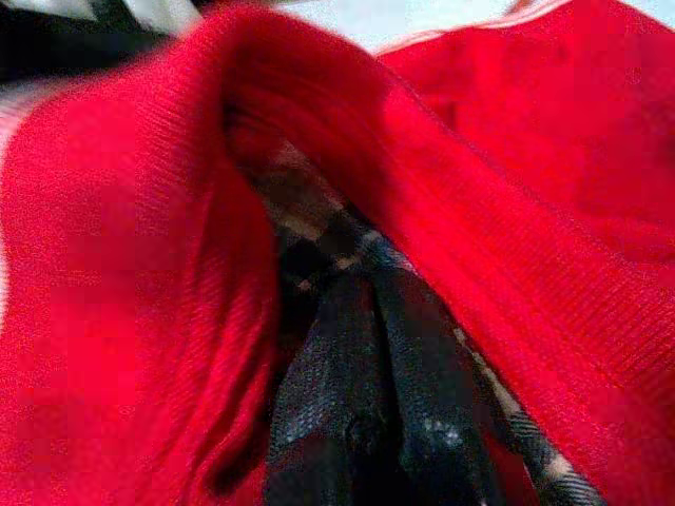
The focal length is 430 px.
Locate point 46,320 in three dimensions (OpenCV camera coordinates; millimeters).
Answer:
(-62, 16, 89)

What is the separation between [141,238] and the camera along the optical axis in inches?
2.84

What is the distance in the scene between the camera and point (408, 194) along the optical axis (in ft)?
0.302

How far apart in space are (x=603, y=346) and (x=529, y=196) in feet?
0.096

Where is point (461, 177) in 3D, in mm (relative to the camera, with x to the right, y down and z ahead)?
(25, -14, 86)

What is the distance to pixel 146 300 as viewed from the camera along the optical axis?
76mm

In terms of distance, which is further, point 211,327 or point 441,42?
point 441,42

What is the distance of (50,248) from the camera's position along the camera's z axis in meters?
0.081

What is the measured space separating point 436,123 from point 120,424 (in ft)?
0.280

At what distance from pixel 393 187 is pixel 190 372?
0.182ft

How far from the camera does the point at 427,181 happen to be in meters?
0.089

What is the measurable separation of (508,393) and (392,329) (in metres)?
0.026

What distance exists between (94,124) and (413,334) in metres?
0.067

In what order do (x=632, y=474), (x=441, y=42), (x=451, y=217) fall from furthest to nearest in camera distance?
(x=441, y=42), (x=451, y=217), (x=632, y=474)

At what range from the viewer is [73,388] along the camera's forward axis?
0.087 meters

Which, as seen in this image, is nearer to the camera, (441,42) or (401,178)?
(401,178)

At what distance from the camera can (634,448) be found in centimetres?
6.4

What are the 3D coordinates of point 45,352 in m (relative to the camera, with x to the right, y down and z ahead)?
(-0.063, 0.023, 0.090)

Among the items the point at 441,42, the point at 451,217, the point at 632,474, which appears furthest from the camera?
the point at 441,42

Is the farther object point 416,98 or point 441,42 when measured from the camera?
point 441,42

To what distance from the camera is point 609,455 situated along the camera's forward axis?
66 millimetres

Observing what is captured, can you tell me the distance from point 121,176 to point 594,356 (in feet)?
0.278

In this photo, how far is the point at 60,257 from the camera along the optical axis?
81mm
